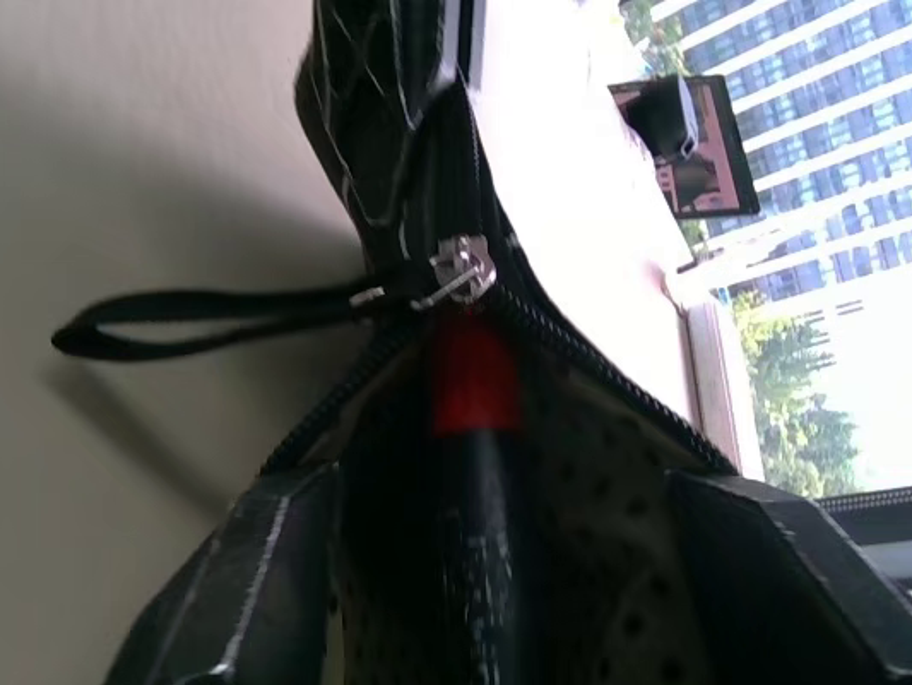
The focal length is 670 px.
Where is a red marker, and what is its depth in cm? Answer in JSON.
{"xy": [474, 386], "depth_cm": 10.7}
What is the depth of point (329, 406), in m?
0.108
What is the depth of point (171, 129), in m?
0.149
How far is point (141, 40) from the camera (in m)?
0.149
